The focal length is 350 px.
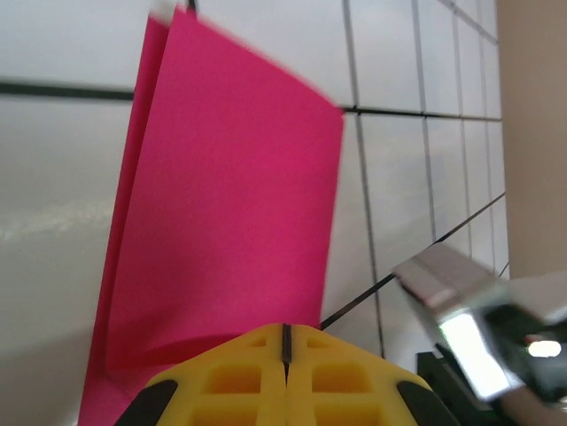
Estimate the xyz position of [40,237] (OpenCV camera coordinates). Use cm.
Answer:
(-5.7, 0.5, 8.2)

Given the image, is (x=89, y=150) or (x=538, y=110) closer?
(x=89, y=150)

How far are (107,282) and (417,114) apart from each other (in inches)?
9.24

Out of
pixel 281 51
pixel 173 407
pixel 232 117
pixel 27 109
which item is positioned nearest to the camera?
pixel 173 407

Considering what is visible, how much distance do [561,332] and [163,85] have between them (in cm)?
13.3

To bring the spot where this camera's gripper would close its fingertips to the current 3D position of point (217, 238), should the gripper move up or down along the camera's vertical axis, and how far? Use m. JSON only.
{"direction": "up", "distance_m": 0.026}

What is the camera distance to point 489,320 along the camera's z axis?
0.104 m

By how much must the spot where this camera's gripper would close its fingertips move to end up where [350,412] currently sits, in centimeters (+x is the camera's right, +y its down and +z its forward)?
(1.0, -0.1, -3.5)

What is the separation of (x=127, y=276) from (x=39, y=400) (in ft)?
0.110

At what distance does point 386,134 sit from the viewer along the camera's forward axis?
21.6cm

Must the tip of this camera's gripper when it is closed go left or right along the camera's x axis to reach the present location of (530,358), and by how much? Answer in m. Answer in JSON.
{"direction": "right", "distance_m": 0.067}

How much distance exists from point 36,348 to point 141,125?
6.2cm

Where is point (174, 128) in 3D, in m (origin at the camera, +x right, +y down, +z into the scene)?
(-0.033, -0.027, 0.108)

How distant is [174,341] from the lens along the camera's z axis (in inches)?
4.21

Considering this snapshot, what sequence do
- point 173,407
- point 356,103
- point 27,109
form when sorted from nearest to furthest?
point 173,407
point 27,109
point 356,103

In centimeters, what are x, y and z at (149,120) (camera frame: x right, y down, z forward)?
(-3.9, -2.8, 10.2)

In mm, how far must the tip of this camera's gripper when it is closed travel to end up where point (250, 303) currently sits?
39

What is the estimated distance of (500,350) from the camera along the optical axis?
106mm

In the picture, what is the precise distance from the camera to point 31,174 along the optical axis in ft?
0.264

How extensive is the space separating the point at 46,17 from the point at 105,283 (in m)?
0.067

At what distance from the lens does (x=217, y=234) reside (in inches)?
4.70

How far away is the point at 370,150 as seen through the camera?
20.0 cm

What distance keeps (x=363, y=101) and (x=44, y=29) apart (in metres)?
0.152

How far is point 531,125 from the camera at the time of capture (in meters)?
0.499

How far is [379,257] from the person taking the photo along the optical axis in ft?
0.678

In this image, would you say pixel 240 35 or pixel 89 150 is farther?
pixel 240 35

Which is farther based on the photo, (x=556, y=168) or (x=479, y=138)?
(x=556, y=168)
